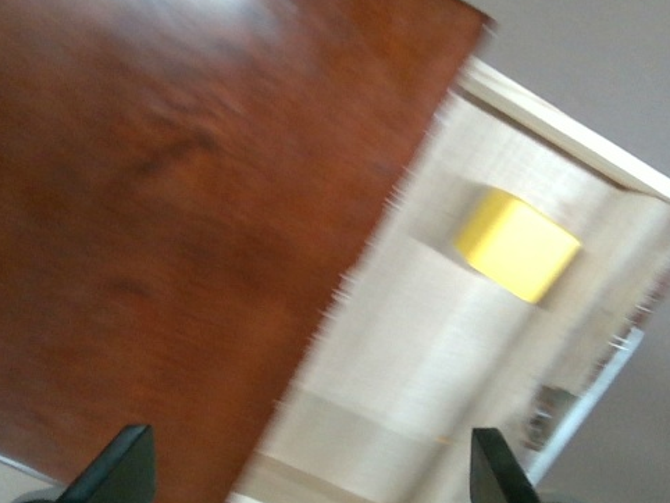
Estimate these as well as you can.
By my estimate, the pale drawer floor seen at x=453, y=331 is 16 inches from the camera.
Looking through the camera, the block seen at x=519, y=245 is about 13 inches away.
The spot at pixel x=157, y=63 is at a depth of 10 inches.
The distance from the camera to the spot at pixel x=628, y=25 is 17 inches.
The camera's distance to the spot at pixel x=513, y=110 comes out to 13 inches.
